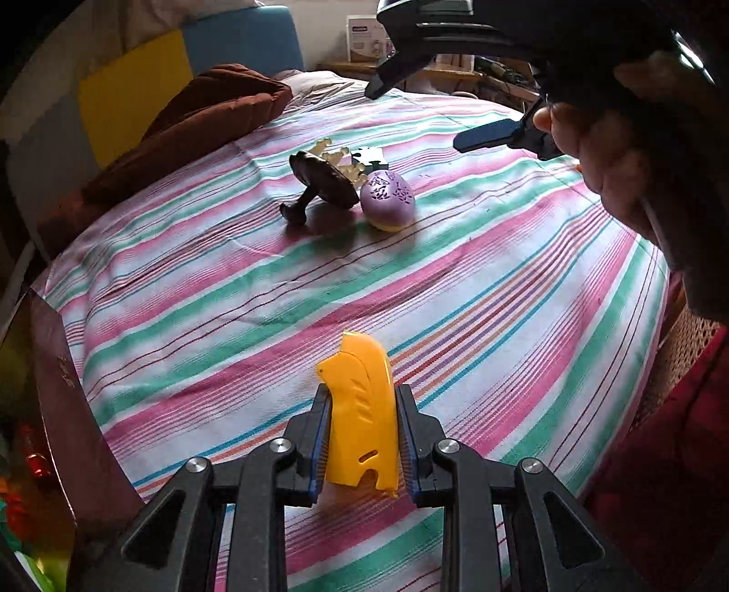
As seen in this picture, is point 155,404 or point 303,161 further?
point 303,161

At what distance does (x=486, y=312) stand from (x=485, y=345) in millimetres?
24

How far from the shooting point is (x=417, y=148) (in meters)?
0.292

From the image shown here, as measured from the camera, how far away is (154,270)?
189mm

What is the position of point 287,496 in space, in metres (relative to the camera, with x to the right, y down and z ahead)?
(-0.020, 0.049, 0.064)

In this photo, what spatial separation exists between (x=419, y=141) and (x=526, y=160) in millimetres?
153

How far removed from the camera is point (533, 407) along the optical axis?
0.408 ft

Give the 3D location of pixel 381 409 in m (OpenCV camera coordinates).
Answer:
(0.007, 0.035, 0.103)

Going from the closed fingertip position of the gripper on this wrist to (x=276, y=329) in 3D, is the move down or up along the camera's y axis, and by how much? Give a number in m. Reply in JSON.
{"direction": "up", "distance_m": 0.028}

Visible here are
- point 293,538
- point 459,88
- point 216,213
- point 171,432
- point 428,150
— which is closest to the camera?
point 293,538

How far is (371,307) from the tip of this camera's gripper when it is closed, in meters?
0.052

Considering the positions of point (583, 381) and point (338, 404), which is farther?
point (583, 381)

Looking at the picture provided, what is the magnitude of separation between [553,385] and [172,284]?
26.8 cm

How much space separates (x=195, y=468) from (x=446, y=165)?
329 millimetres

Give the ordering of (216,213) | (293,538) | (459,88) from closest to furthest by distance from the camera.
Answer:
(293,538) < (216,213) < (459,88)

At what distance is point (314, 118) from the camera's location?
362mm

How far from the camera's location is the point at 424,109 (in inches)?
15.35

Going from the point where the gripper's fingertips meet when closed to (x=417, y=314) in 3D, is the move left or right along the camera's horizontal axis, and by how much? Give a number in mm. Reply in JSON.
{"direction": "right", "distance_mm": 32}

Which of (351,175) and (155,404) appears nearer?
(155,404)

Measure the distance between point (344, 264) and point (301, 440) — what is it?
0.419 feet

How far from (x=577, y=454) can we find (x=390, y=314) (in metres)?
0.140

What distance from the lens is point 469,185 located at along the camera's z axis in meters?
0.243

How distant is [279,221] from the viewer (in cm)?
21.3

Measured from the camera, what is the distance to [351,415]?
0.104 metres

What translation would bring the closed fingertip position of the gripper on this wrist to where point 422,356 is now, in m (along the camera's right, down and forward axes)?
(0.032, -0.015, 0.014)

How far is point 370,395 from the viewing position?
0.106 meters

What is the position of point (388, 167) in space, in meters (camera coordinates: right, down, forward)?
(0.026, -0.149, 0.249)
